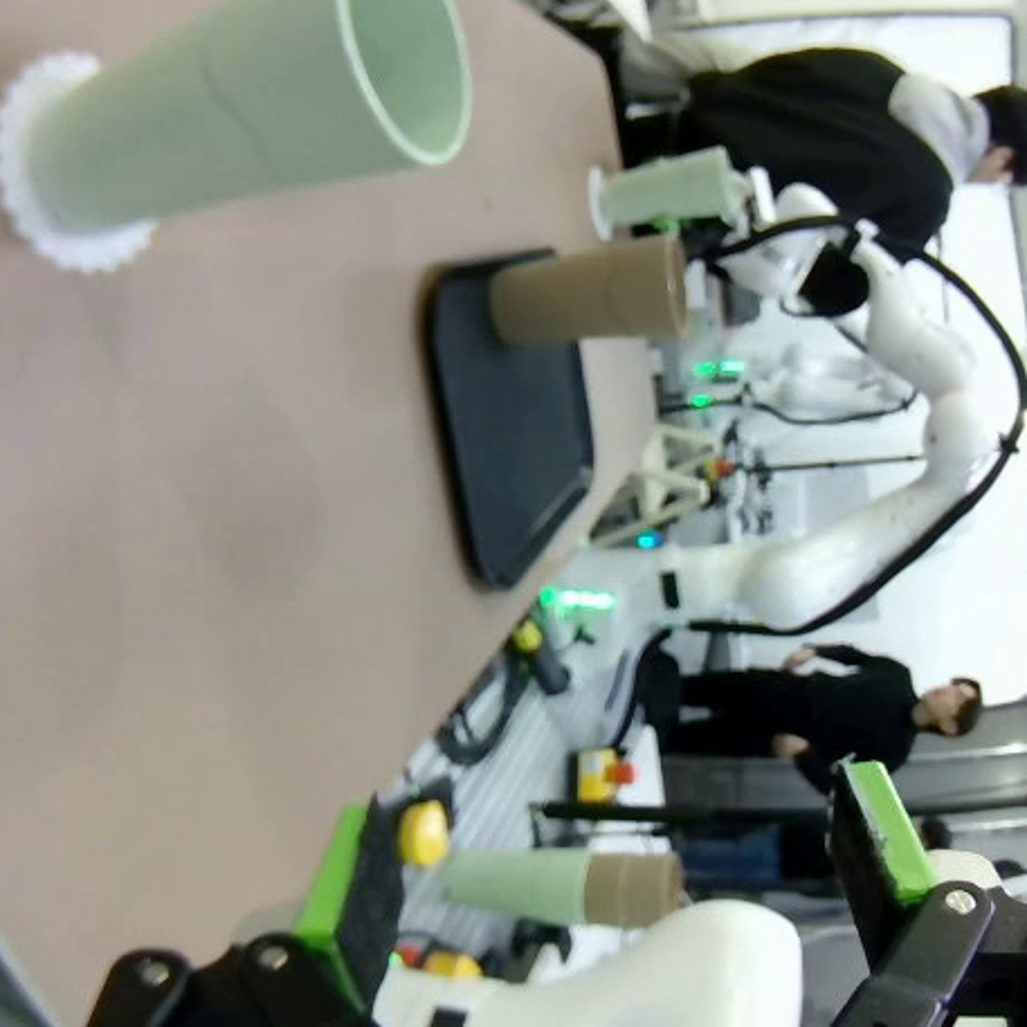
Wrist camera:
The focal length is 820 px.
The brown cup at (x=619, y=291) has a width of 0.06m.
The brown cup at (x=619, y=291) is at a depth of 0.56m.
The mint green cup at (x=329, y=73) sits 0.20m from the camera.
